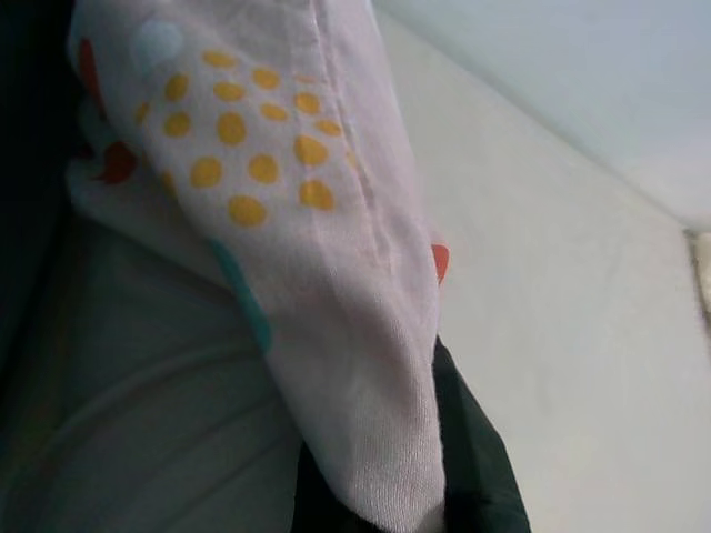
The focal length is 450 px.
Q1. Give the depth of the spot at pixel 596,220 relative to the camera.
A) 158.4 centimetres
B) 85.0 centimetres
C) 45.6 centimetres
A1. B)

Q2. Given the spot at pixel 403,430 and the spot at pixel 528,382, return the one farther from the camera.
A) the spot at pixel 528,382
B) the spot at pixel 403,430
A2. A)

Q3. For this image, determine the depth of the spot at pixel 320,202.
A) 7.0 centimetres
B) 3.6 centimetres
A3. A)

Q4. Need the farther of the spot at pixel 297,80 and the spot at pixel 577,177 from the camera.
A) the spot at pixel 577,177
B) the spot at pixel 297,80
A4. A)

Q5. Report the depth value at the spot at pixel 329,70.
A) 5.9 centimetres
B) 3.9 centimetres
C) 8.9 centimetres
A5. C)

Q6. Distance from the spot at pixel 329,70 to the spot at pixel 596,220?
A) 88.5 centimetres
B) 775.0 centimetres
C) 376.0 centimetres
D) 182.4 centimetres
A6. A)

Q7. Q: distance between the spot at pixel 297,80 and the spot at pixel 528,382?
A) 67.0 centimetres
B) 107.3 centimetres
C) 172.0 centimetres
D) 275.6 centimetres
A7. A)

